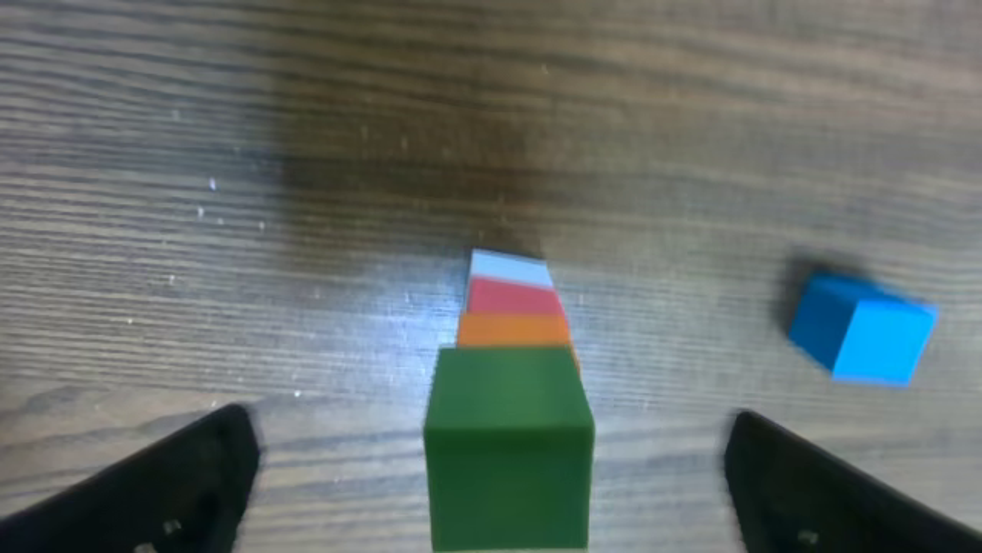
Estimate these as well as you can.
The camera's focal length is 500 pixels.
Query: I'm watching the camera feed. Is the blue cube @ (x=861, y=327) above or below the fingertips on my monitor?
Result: Above
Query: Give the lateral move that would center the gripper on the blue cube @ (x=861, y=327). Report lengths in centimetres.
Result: Right: 11.2 cm
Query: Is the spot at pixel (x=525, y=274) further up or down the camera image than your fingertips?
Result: Up
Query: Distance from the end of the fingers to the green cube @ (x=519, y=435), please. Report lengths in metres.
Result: Approximately 0.023 m
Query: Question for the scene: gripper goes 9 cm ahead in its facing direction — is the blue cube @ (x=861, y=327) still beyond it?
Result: No
